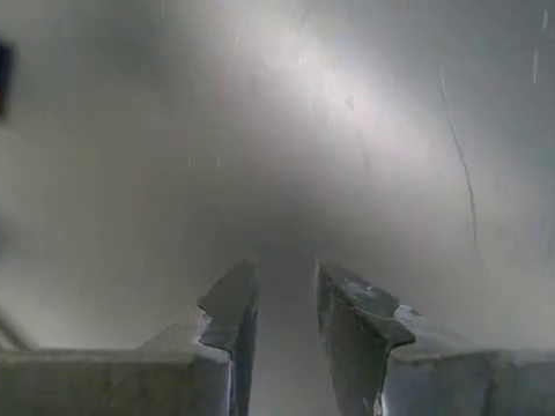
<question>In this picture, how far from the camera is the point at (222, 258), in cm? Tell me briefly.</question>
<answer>The point at (222, 258) is at a depth of 19.4 cm.</answer>
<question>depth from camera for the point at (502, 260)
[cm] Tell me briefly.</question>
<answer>In camera coordinates, the point at (502, 260) has a depth of 18.6 cm.</answer>
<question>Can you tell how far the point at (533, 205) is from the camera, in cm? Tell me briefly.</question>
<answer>Along the camera's viewing axis, the point at (533, 205) is 18.6 cm out.</answer>
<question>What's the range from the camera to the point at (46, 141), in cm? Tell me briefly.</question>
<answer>Along the camera's viewing axis, the point at (46, 141) is 20.3 cm out.</answer>
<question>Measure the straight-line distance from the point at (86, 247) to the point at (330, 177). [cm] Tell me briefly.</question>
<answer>Going straight from the point at (86, 247) to the point at (330, 177) covers 13.8 cm.</answer>
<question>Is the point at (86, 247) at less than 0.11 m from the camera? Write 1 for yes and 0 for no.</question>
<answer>0</answer>
